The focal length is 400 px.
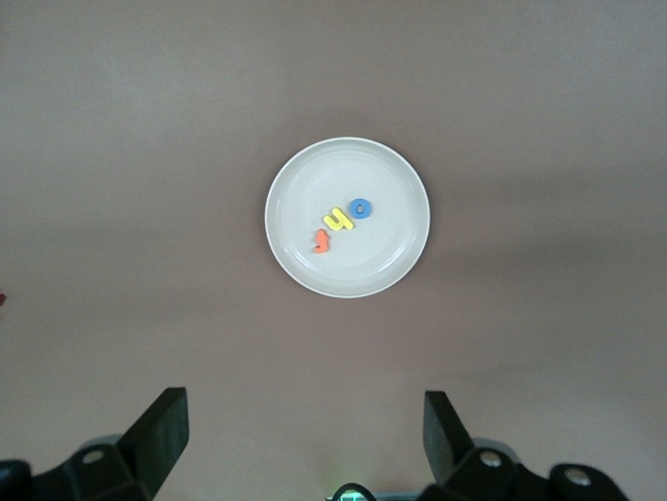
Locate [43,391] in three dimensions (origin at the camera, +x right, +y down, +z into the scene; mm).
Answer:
(-452, 216, 616)

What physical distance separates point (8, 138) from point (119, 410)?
16.27 inches

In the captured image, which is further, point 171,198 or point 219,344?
point 219,344

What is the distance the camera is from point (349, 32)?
0.442 metres

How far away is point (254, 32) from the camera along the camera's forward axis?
44.6 centimetres

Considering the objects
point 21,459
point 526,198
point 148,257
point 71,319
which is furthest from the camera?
point 21,459

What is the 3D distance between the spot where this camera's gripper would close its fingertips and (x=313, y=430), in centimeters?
50.2

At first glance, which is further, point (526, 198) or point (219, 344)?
point (219, 344)

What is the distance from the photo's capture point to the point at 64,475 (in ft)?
0.329

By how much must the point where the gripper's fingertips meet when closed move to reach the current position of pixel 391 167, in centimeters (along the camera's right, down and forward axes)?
(7.6, -15.9, 31.0)

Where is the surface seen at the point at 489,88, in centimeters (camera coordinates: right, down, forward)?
(17.3, -18.5, 45.4)

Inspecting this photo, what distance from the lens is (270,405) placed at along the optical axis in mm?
605

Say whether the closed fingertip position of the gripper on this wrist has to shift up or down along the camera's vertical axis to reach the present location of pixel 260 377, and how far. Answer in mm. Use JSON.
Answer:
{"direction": "down", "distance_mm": 124}

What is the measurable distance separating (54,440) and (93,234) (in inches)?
14.70

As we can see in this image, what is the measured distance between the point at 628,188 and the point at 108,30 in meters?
0.635

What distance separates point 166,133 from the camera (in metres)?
0.485

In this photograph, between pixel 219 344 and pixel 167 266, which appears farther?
pixel 219 344

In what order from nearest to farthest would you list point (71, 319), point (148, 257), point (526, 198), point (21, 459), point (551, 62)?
point (551, 62), point (526, 198), point (148, 257), point (71, 319), point (21, 459)

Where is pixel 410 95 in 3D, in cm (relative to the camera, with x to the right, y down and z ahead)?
(8.5, -17.9, 46.0)

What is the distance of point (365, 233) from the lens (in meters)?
0.510

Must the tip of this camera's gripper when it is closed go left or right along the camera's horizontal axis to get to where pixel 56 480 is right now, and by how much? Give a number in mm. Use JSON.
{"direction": "left", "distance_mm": 60}

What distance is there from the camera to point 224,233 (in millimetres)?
522

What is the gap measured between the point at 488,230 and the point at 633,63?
0.235m

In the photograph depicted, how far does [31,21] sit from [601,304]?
0.773 meters

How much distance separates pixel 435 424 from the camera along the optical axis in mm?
129

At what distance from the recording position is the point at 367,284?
524 millimetres

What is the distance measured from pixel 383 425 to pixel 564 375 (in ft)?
0.887
